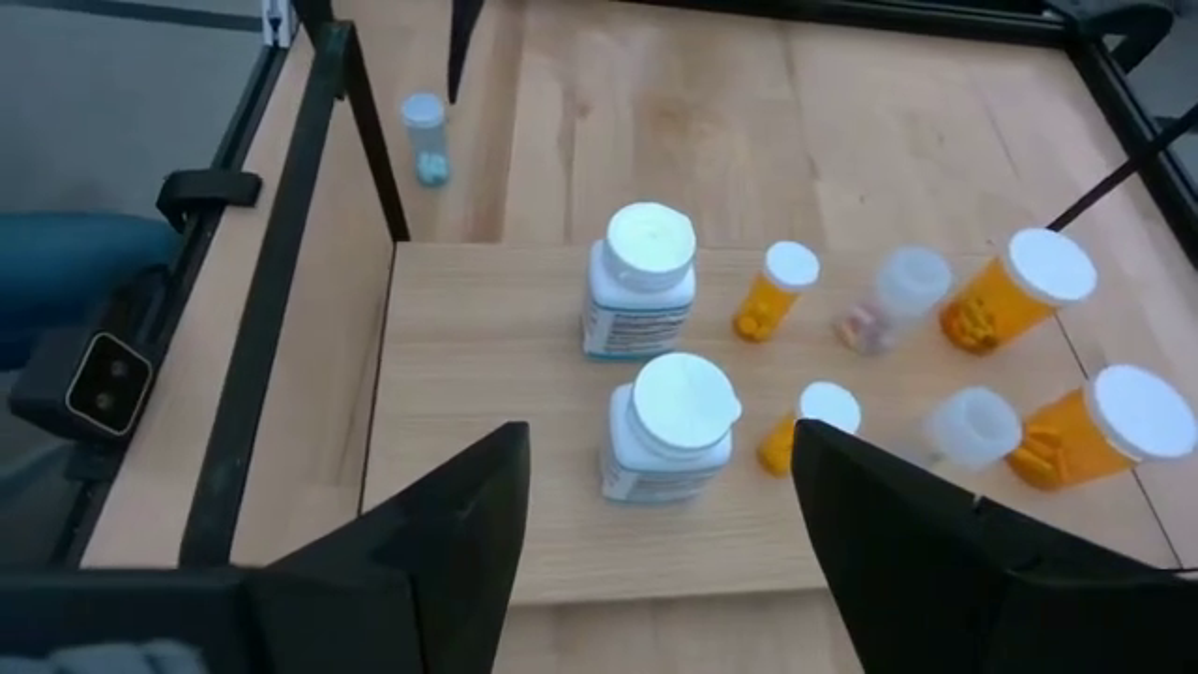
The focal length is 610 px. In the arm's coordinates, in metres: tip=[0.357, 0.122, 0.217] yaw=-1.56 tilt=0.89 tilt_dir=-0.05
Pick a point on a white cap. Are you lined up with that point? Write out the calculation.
White cap: pixel (1045, 261)
Where the gripper would land if it went straight down: (595, 593)
Error right in the picture ≈ 0.224 m
Error up in the picture ≈ 0.151 m
Picture right, in the arm's axes = (cos(yaw), sin(yaw)) = (cos(-1.56), sin(-1.56)) = (0.011, -1.000)
Picture up, in the arm's axes = (-sin(yaw), cos(yaw)) = (1.000, 0.011)
Move = error right * picture right + error up * picture up = 0.224 * (0.011, -1.000) + 0.151 * (1.000, 0.011) = (0.153, -0.222) m
New position = tip + move = (0.357, 0.122) + (0.153, -0.222) = (0.510, -0.100) m
Distance to move = sqrt(0.153^2 + (-0.222)^2) = 0.270 m
Lined up (within 0.02 m)? 0.270 >= 0.02, so no
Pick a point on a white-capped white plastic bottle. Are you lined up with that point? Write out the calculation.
White-capped white plastic bottle: pixel (912, 281)
Where the gripper would land if it went straight down: (595, 593)
Error right in the picture ≈ 0.151 m
Error up in the picture ≈ 0.136 m
Picture right, in the arm's axes = (cos(yaw), sin(yaw)) = (cos(-1.56), sin(-1.56)) = (0.011, -1.000)
Picture up, in the arm's axes = (-sin(yaw), cos(yaw)) = (1.000, 0.011)
Move = error right * picture right + error up * picture up = 0.151 * (0.011, -1.000) + 0.136 * (1.000, 0.011) = (0.138, -0.150) m
New position = tip + move = (0.357, 0.122) + (0.138, -0.150) = (0.495, -0.028) m
Distance to move = sqrt(0.138^2 + (-0.150)^2) = 0.204 m
Lined up (within 0.02 m)? 0.204 >= 0.02, so no
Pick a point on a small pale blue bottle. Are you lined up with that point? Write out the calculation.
Small pale blue bottle: pixel (422, 111)
Where the gripper would land if it went straight down: (595, 593)
Error right in the picture ≈ -0.114 m
Error up in the picture ≈ 0.280 m
Picture right, in the arm's axes = (cos(yaw), sin(yaw)) = (cos(-1.56), sin(-1.56)) = (0.011, -1.000)
Picture up, in the arm's axes = (-sin(yaw), cos(yaw)) = (1.000, 0.011)
Move = error right * picture right + error up * picture up = -0.114 * (0.011, -1.000) + 0.280 * (1.000, 0.011) = (0.279, 0.117) m
New position = tip + move = (0.357, 0.122) + (0.279, 0.117) = (0.636, 0.239) m
Distance to move = sqrt(0.279^2 + 0.117^2) = 0.303 m
Lined up (within 0.02 m)? 0.303 >= 0.02, so no
